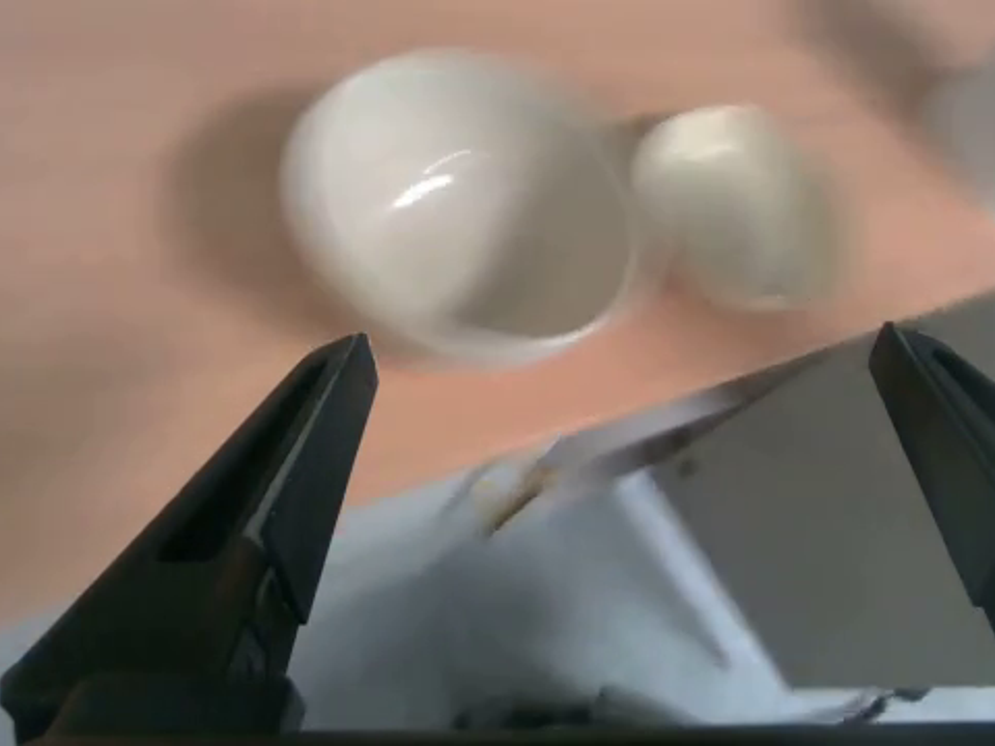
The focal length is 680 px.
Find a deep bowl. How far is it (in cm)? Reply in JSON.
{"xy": [459, 202], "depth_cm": 33.0}
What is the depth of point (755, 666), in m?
1.142
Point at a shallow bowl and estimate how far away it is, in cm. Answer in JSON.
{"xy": [738, 177], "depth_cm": 43.2}
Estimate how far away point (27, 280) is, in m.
0.237
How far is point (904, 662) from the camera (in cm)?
80.9
